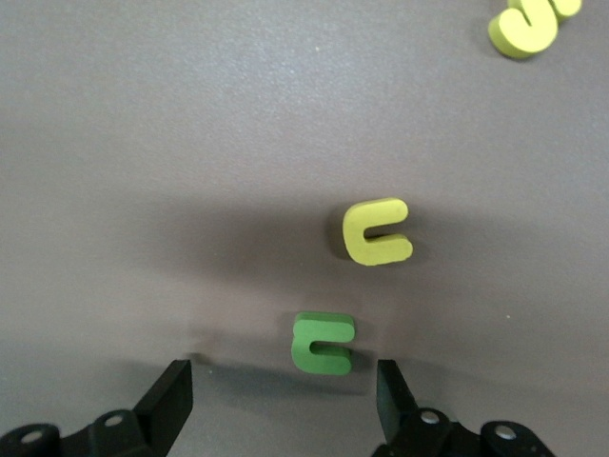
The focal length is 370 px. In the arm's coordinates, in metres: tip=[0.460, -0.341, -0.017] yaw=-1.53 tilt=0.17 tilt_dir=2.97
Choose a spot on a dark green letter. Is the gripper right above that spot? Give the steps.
Dark green letter: at (306, 341)
Going straight down, the gripper lands at: (284, 372)
Gap right in the image: about 0.011 m
Gap up in the image: about 0.024 m
Image right, in the arm's axes = (cos(yaw), sin(yaw)) = (cos(-1.53), sin(-1.53)) = (0.041, -0.999)
Image up, in the arm's axes = (-sin(yaw), cos(yaw)) = (0.999, 0.041)
Move = gap right * image right + gap up * image up = 0.011 * (0.041, -0.999) + 0.024 * (0.999, 0.041) = (0.024, -0.010) m
Goal = tip + move = (0.460, -0.341) + (0.024, -0.010) = (0.484, -0.351) m
Length of the move = sqrt(0.024^2 + (-0.010)^2) = 0.026 m
Lined up (within 0.02 m)? 0.026 >= 0.02, so no
